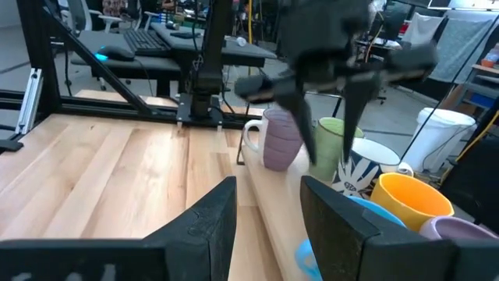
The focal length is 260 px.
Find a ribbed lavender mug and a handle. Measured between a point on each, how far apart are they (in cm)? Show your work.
Ribbed lavender mug: pixel (277, 147), depth ~ 45.7 cm
Handle: pixel (255, 123), depth ~ 46.8 cm
Difference in the image plane ~ 5.9 cm
Depth difference = 46.8 - 45.7 = 1.1 cm
Total distance = sqrt(difference in the image plane**2 + depth difference**2) = sqrt(5.9**2 + 1.1**2) = 6.0 cm
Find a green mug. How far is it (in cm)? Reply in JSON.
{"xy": [328, 132], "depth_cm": 44.8}
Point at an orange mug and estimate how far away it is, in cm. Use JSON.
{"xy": [411, 190], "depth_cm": 36.2}
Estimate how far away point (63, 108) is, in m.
0.62
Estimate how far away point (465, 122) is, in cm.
220.5
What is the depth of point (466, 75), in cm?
371.1
